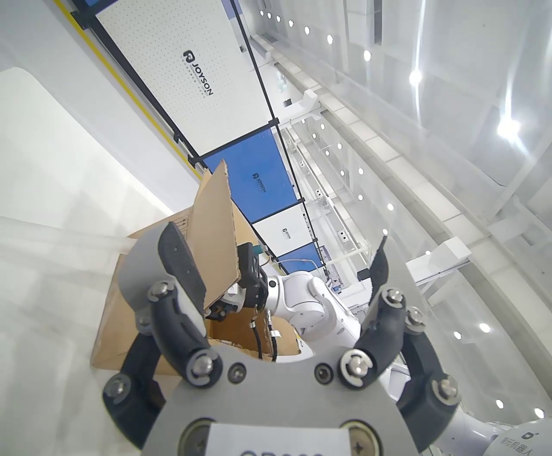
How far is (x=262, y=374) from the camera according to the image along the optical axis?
2.31 inches

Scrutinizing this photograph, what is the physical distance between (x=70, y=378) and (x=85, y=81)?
192.4 centimetres

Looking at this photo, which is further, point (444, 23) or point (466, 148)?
point (466, 148)

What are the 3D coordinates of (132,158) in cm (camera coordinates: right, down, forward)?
(-113.2, -53.4, 152.2)

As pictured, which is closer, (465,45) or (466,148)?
(465,45)

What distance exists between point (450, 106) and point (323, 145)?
4.415 meters

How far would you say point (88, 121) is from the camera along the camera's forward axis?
1217 mm

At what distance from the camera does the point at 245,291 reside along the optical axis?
376mm

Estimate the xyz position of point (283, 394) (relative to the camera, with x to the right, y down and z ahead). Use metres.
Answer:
(0.001, 0.046, 0.055)

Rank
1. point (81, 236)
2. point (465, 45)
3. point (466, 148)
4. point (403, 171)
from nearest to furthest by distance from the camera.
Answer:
point (81, 236), point (465, 45), point (466, 148), point (403, 171)

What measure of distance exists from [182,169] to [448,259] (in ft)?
17.564

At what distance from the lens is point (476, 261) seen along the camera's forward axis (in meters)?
4.133

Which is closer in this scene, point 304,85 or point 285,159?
point 285,159

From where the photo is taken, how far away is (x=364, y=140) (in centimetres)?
597.3

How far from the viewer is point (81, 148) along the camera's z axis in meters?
0.386

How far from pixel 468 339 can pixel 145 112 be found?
7.817m

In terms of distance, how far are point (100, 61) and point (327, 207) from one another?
22.055ft

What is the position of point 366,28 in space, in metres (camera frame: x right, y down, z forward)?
(2.011, -4.728, 4.555)

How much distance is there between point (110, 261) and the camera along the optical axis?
359mm

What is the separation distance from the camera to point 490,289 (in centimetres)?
406.9

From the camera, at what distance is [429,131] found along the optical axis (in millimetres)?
4560

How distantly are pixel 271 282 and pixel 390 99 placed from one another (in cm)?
648.1

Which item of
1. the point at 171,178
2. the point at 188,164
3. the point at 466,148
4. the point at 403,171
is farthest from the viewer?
the point at 403,171
